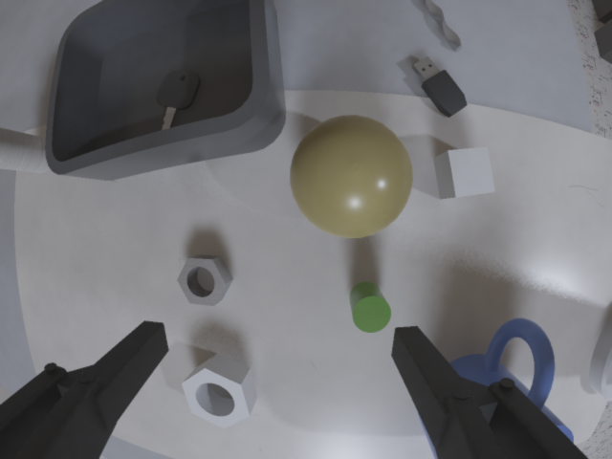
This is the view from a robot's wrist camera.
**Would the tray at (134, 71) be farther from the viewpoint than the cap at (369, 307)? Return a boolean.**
True

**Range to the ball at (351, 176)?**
It's roughly 10.4 cm from the lens.

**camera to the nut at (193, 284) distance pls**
It's roughly 16.2 cm from the lens.

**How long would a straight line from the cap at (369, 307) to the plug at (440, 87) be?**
Around 12.2 cm, point to point.

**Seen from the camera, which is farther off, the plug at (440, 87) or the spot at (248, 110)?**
The plug at (440, 87) is deeper.

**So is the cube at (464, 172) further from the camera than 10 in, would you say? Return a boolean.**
False

